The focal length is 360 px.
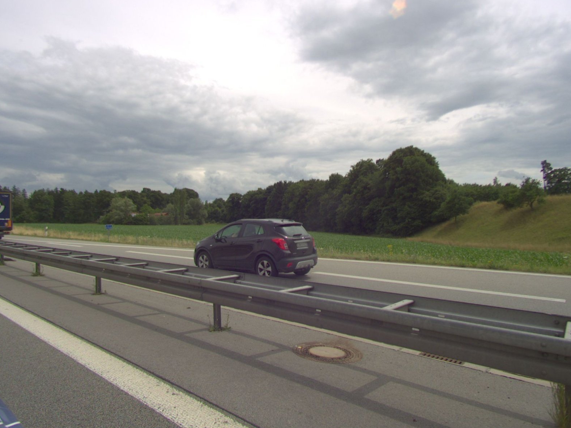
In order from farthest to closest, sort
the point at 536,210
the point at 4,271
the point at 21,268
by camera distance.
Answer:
1. the point at 536,210
2. the point at 21,268
3. the point at 4,271

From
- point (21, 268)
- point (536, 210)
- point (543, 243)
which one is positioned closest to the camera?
point (21, 268)

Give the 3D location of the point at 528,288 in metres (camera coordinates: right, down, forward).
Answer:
(5.71, 1.70, 8.75)

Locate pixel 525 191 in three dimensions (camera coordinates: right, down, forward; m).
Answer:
(49.02, -4.44, 76.11)

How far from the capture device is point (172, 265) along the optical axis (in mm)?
13235

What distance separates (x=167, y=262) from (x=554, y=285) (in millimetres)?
12378

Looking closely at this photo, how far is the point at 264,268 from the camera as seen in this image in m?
9.46

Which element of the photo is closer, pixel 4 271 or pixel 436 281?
pixel 436 281

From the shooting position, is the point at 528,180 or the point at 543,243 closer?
the point at 543,243

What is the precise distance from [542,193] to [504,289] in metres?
81.4

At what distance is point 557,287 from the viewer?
8690 mm

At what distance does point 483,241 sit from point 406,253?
66112 mm

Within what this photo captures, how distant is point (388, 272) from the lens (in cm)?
1140

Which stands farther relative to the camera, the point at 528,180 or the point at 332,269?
the point at 528,180

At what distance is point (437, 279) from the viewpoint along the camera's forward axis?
32.4 ft

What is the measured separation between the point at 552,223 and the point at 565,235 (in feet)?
23.7

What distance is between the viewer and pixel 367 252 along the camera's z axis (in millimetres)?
9308

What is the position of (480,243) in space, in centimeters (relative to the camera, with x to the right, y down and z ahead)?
(3765, 563, 7148)

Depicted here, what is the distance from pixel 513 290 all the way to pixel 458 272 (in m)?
2.91

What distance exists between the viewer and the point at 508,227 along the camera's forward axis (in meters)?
73.4

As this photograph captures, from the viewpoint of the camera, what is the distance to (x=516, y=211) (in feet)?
259

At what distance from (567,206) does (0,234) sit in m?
85.3

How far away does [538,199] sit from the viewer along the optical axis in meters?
72.1
